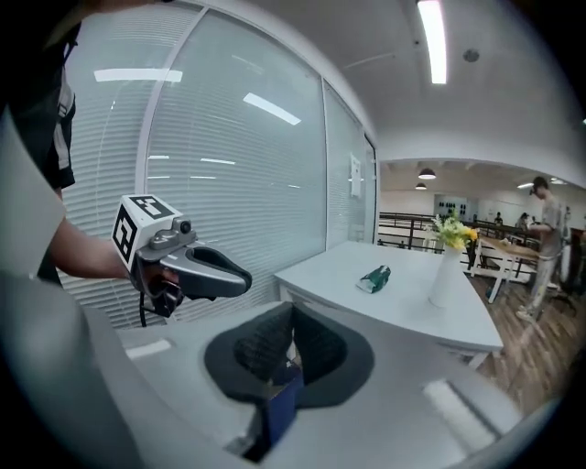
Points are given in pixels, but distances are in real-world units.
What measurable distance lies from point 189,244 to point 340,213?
1.33 m

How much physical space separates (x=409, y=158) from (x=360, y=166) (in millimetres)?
1638

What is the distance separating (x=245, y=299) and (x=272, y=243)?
1.119ft

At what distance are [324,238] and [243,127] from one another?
975 millimetres

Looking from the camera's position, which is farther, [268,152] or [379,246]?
[379,246]

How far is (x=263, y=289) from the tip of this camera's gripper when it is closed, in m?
0.73

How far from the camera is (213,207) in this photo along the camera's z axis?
53.0 centimetres

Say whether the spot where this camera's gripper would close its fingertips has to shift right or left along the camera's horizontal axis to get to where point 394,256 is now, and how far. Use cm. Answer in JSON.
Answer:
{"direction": "right", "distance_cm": 75.4}

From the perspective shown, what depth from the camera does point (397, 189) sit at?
3.82 m

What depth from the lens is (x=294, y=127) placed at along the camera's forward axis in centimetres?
78.6

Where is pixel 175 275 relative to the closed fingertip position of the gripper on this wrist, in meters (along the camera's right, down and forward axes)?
(-0.116, -0.011, 0.007)

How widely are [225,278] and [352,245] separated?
1.29 m

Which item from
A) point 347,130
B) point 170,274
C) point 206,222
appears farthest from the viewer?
point 347,130

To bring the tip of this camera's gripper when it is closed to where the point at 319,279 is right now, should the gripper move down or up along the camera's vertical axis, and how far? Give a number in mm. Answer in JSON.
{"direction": "down", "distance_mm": 173}

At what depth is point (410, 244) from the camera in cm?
249.4

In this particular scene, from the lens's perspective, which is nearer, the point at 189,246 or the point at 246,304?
the point at 189,246

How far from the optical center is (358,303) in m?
0.46

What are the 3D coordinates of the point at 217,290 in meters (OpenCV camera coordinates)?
(-0.081, 0.059, 0.127)

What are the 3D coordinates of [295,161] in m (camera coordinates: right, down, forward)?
(0.004, -0.470, 0.832)

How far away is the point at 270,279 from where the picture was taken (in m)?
0.79

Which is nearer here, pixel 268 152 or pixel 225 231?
pixel 225 231

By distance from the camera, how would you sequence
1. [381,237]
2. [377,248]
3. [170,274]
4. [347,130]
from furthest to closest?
[381,237]
[347,130]
[377,248]
[170,274]

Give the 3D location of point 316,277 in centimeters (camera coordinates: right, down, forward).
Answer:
(11.2, 22.1, 68.7)

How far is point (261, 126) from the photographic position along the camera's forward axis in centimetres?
62.4

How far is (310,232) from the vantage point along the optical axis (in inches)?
40.09

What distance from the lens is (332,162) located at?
114.8 cm

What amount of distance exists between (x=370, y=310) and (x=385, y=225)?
3558mm
